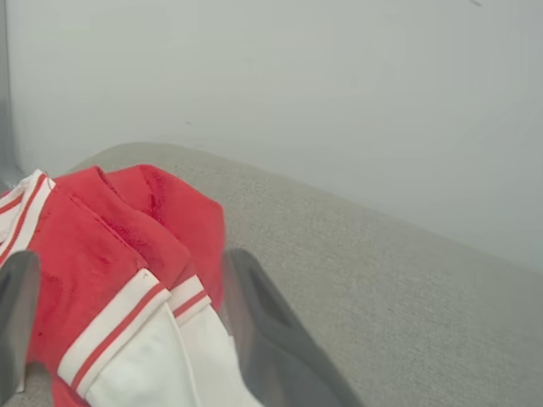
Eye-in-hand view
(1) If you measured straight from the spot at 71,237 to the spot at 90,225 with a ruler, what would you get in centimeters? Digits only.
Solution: 1.1
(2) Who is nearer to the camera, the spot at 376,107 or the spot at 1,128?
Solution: spot at 376,107
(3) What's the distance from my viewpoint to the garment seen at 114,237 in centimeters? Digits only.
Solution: 22.4
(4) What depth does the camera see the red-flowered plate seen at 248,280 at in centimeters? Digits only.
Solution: Not in frame.
